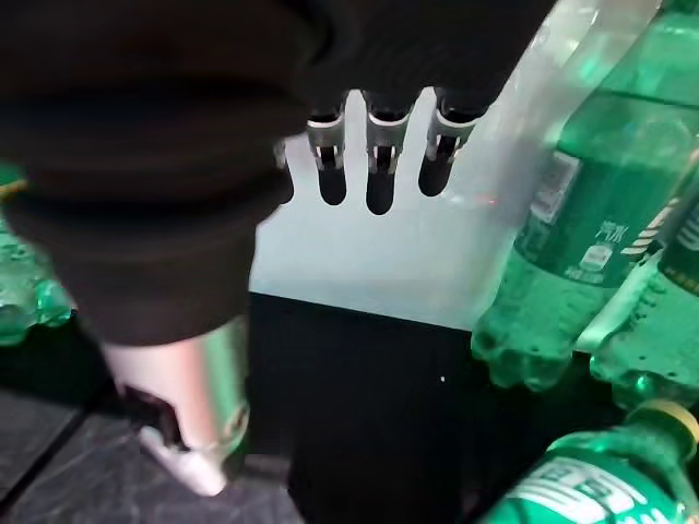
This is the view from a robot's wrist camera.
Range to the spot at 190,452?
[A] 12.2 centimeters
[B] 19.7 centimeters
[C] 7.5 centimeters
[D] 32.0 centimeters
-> C
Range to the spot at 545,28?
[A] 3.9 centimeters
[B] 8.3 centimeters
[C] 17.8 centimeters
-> C
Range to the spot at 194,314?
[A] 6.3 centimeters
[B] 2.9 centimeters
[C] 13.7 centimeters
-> A
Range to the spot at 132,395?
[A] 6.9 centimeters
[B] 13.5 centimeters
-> A
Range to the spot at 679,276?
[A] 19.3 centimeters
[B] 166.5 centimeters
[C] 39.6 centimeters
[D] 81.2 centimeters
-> A
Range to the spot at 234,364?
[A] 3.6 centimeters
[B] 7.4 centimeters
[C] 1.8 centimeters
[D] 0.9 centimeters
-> B
